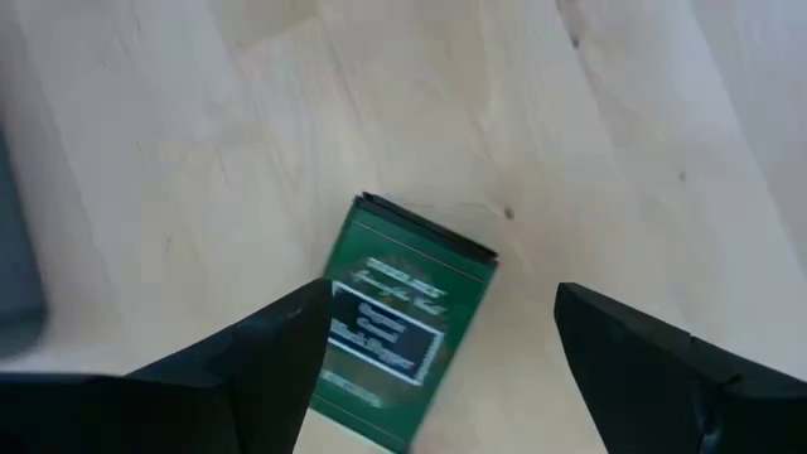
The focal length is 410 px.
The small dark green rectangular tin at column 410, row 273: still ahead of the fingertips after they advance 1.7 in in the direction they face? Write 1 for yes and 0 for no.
0
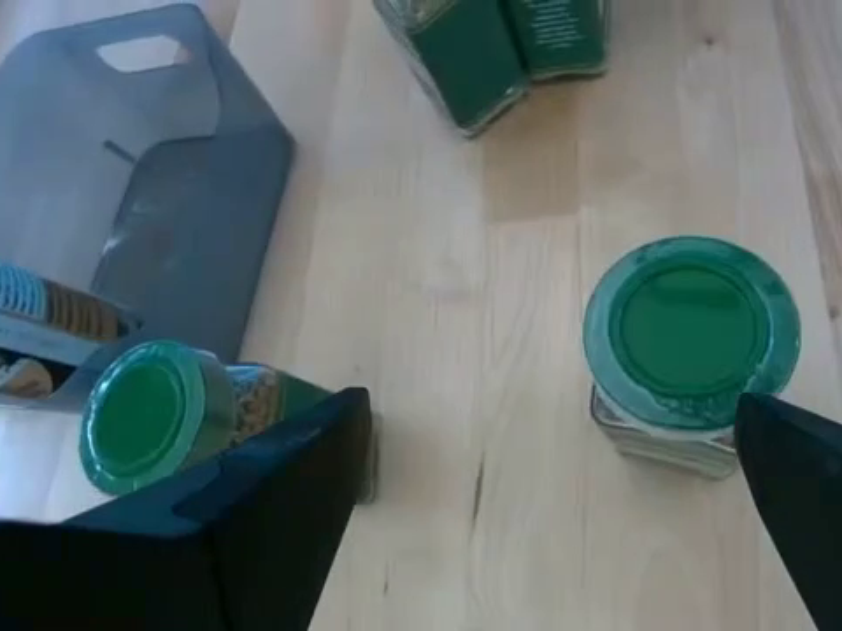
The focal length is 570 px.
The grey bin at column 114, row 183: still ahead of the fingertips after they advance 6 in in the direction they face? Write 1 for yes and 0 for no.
1
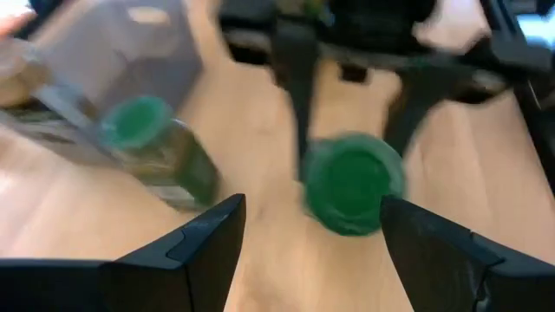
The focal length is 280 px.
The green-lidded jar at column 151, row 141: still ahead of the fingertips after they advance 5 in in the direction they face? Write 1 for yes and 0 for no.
0
